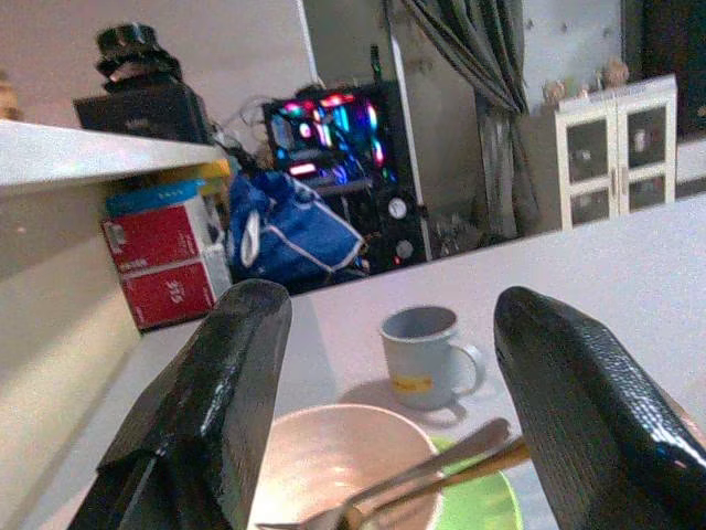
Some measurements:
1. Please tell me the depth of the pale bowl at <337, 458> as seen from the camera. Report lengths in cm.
31.9 centimetres.
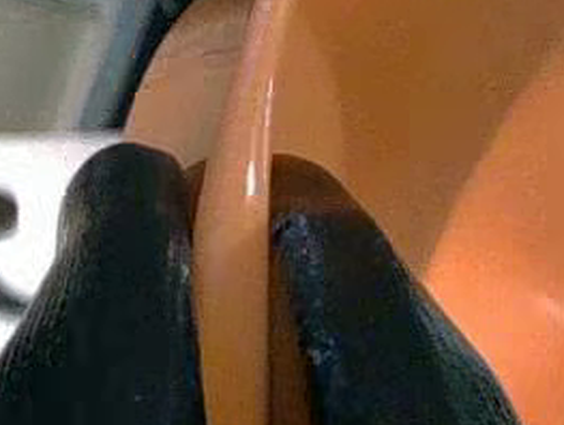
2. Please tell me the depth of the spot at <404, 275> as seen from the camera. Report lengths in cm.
7.3 centimetres.
